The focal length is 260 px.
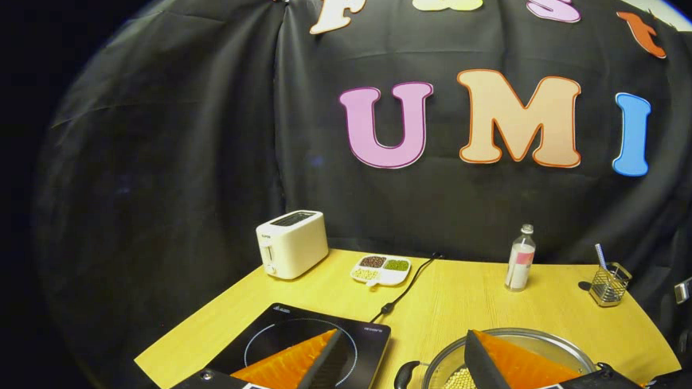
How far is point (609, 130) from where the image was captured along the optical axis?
0.393 metres

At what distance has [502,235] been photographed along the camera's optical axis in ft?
2.052

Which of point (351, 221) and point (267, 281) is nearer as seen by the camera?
point (267, 281)

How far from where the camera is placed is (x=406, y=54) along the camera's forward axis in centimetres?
66.1

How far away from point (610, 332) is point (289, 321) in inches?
25.89

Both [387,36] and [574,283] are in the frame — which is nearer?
[574,283]

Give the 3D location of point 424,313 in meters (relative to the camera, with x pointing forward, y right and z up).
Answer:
(0.464, 0.155, -0.284)

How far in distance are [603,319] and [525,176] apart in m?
0.473

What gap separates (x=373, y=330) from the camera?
1.239ft

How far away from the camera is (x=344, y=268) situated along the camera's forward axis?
0.726 m

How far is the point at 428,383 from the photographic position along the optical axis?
8.89 inches

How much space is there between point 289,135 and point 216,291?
2.145ft

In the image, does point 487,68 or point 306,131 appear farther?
point 306,131

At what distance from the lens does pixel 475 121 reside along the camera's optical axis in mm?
604

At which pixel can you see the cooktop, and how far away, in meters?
[360, 368], 0.291 meters

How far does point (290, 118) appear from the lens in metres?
0.904

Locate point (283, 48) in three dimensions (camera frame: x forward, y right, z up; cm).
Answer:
(84.3, -28.6, 65.7)

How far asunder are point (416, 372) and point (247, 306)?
1.459 ft
